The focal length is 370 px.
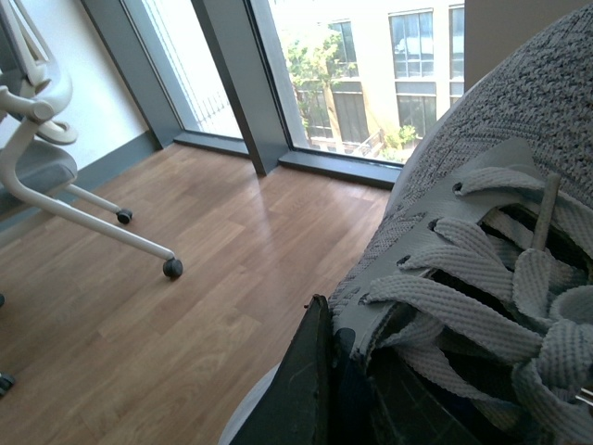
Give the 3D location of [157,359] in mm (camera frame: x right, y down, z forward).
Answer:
(-312, 297, 832)

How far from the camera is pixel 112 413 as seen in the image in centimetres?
75.5

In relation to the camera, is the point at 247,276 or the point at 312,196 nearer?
the point at 247,276

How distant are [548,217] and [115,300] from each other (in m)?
1.126

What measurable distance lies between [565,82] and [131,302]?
1081 mm

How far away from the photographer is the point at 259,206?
4.157 ft

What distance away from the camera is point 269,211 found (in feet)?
3.996

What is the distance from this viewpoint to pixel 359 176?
1.265 metres

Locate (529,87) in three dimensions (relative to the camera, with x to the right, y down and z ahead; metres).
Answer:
(0.071, -0.043, 0.112)

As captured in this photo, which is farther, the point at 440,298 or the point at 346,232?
the point at 346,232

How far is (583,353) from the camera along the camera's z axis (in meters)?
0.061

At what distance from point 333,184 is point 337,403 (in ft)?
3.959

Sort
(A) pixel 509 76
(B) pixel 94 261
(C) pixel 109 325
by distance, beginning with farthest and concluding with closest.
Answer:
1. (B) pixel 94 261
2. (C) pixel 109 325
3. (A) pixel 509 76

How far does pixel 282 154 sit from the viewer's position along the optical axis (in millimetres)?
1542

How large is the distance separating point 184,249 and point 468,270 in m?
1.157

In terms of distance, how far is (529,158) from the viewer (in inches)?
3.99

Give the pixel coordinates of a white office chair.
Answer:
(41, 140)

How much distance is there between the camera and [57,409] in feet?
2.611
